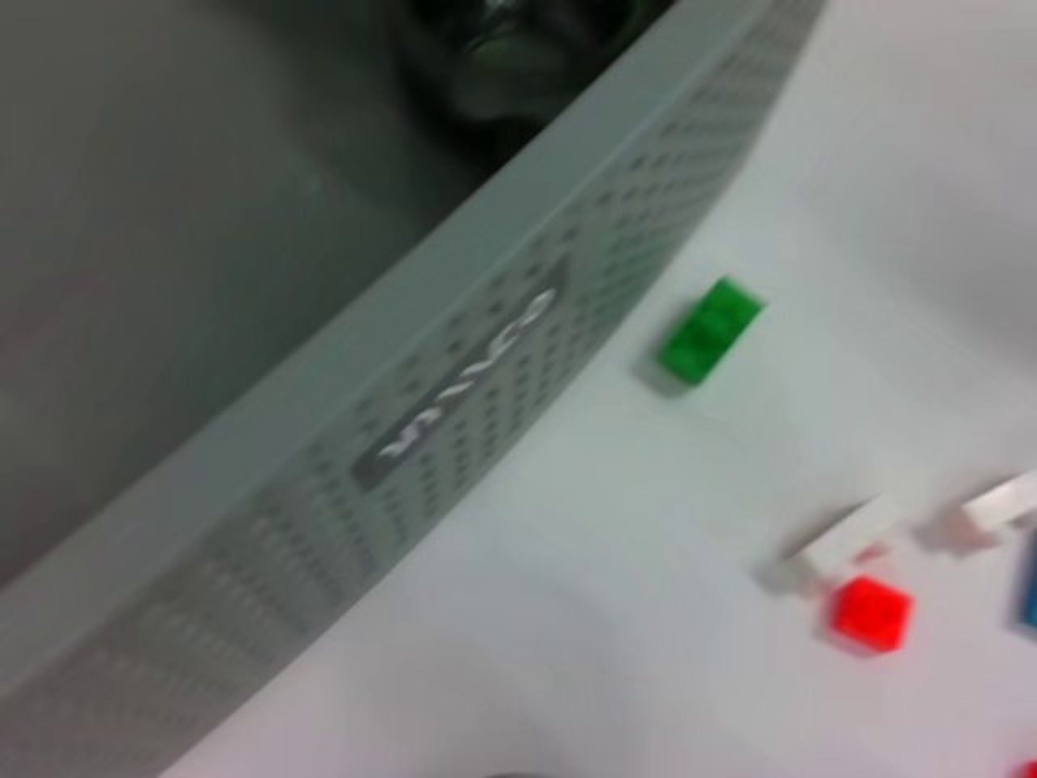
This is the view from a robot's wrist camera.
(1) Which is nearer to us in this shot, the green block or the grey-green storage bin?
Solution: The grey-green storage bin.
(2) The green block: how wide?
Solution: 1.6 cm.
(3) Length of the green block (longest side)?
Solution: 3.4 cm.
